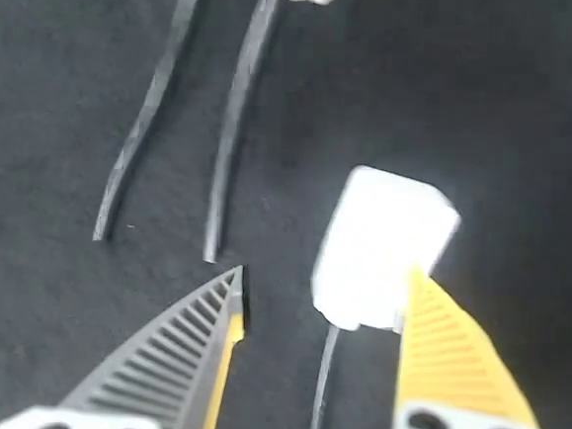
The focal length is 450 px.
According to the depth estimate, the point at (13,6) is 127 mm from the camera.
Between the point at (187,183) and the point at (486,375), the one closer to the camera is the point at (486,375).
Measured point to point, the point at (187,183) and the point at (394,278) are 73 mm apart.
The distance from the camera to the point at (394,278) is 133 mm.
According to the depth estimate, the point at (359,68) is 135 mm from the camera.
